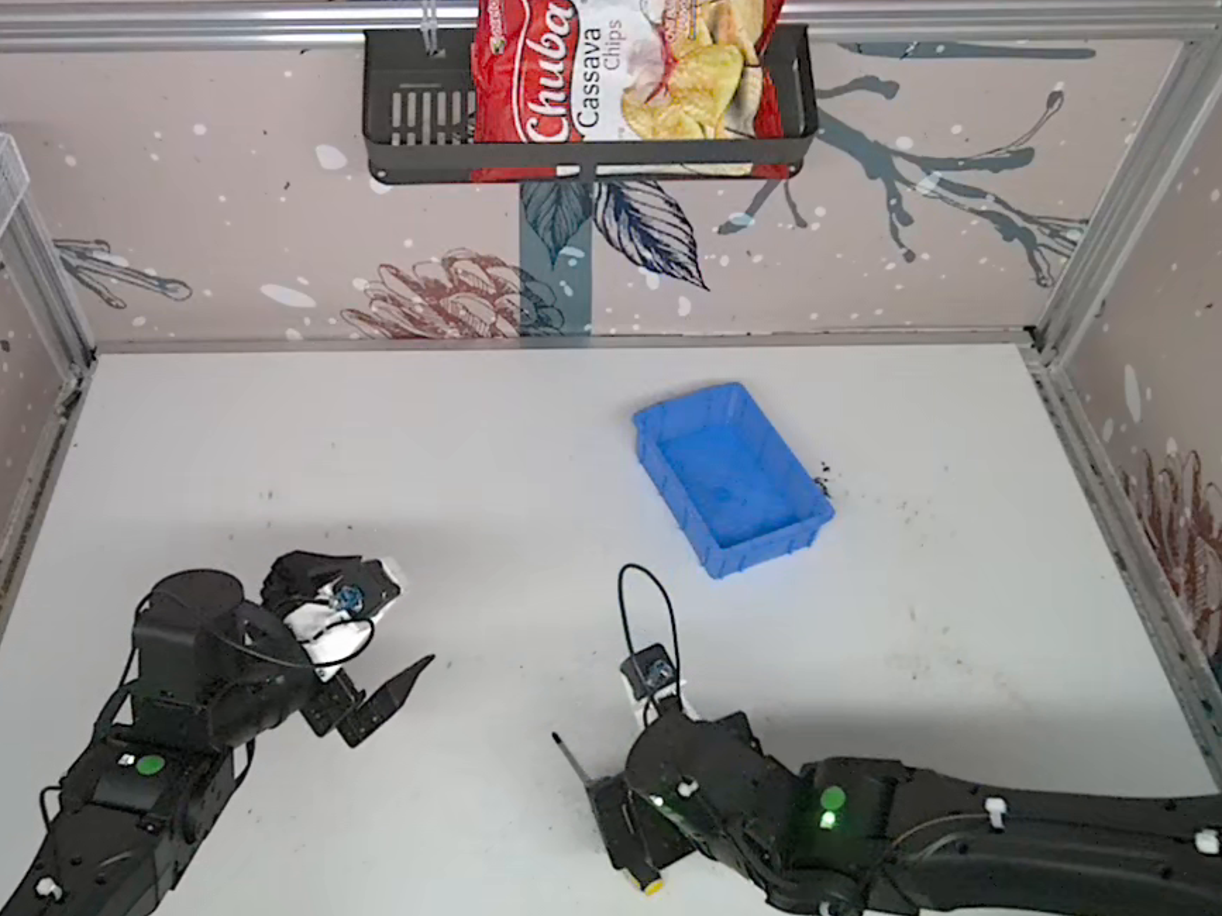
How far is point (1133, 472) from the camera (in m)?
1.119
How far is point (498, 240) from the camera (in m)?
1.175
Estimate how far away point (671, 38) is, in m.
0.874
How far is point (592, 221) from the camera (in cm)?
116.1
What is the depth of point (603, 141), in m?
0.903
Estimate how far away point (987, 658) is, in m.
0.975
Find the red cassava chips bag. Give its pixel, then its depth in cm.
(557, 55), 89.2 cm
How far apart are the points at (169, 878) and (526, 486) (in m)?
0.582
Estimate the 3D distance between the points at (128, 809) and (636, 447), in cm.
67.2
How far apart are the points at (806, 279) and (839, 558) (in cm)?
35.8
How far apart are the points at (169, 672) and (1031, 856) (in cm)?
48.0
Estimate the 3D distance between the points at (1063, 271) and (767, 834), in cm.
88.3
